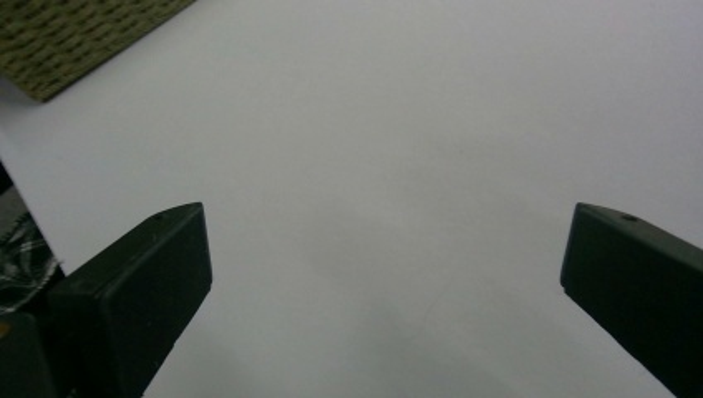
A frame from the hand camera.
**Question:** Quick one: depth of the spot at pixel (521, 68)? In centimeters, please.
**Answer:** Around 25.7 cm.

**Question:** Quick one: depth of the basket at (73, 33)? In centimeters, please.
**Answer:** Around 34.7 cm.

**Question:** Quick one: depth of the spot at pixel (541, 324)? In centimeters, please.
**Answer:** Around 16.8 cm.

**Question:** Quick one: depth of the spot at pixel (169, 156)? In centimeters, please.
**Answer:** Around 28.0 cm.

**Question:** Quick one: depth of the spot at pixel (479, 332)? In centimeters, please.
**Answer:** Around 17.1 cm.

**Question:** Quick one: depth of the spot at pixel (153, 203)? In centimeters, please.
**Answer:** Around 25.7 cm.

